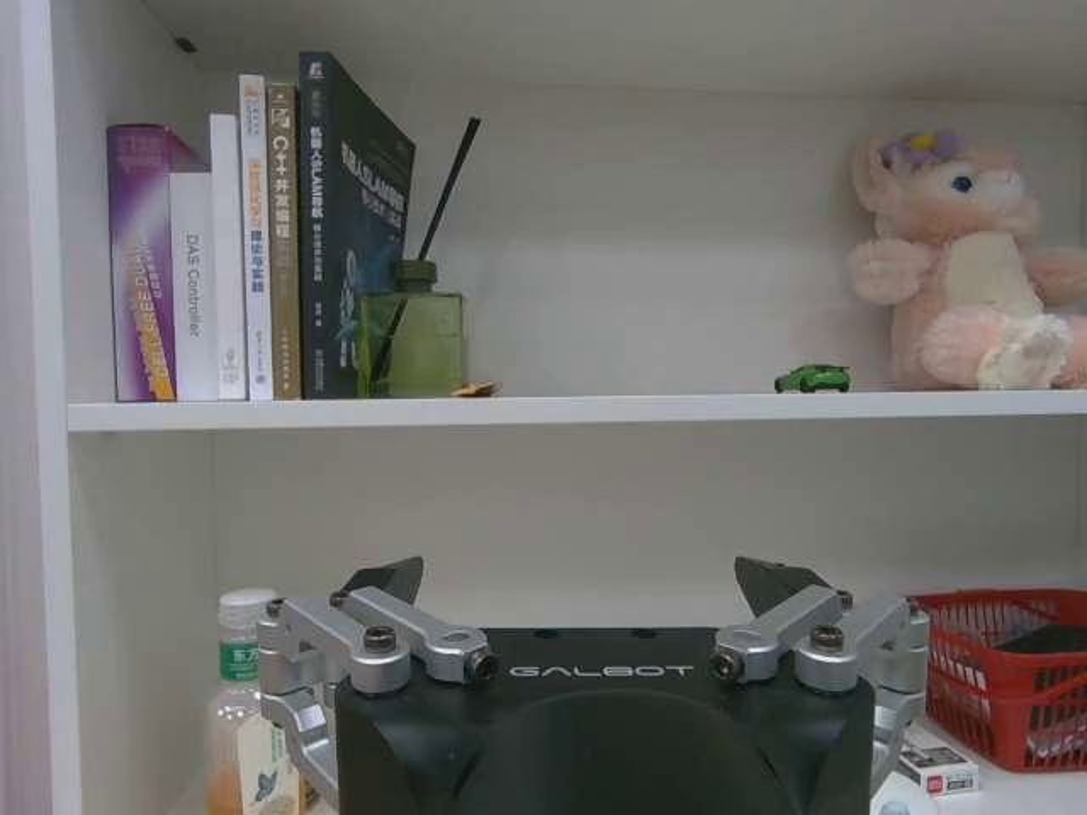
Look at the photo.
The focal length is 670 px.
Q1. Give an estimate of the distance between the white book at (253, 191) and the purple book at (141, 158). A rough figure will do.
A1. 0.08 m

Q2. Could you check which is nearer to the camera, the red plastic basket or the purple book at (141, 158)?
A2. The purple book

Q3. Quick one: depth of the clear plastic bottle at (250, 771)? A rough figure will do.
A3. 0.46 m

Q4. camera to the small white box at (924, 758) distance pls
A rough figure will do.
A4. 0.58 m

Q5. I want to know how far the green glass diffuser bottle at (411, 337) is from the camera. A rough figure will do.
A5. 0.57 m

